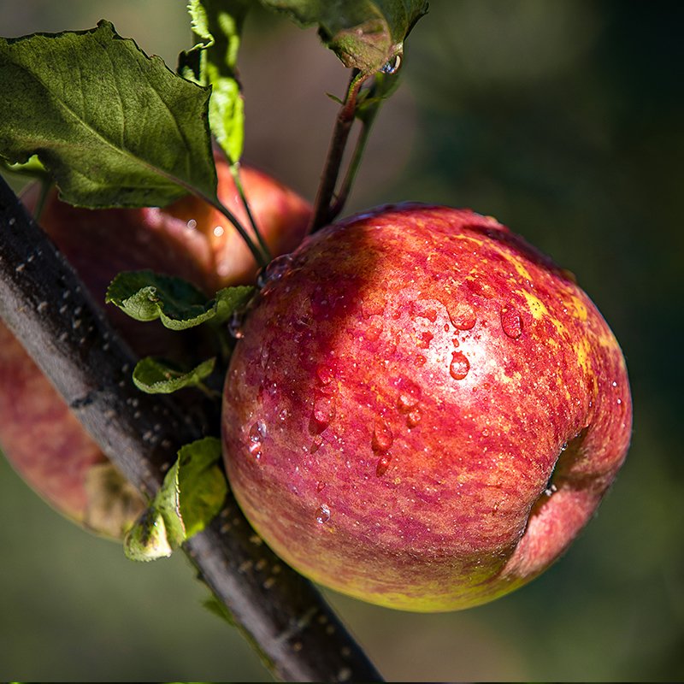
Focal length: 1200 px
Q1. What distance separates the water droplet on apple @ column 323, row 409 from the camera? Tell me briefly.
A1. Close to 223 millimeters.

Q2. Jaw opening for the ripe red apple with water droplets @ column 424, row 409? Answer in a sentence.
A2. That'd be about 76 millimeters.

Q3. Tell me the distance between the camera and the green leaf @ column 172, row 299. Tell me briefly.
A3. Somewhere near 242 millimeters.

